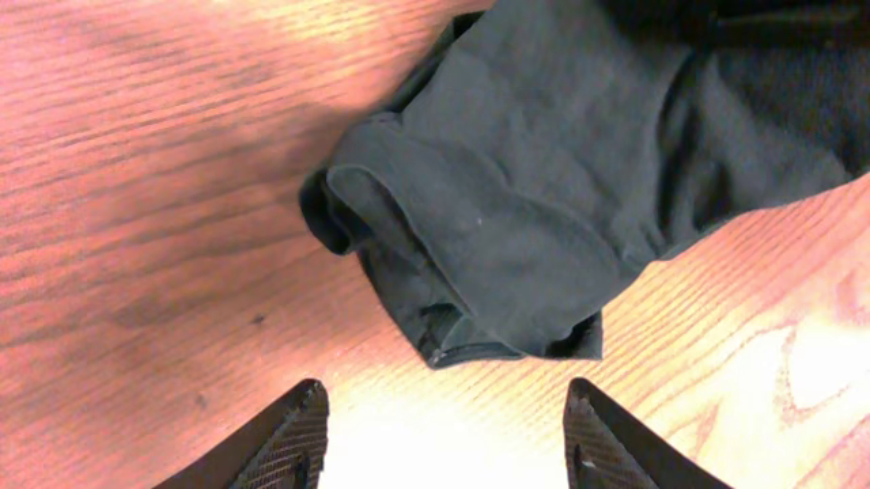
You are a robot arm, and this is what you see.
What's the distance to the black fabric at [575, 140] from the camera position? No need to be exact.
216 mm
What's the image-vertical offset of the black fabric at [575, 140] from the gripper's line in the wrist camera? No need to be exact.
Up by 23 mm
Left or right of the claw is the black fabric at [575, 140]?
Right
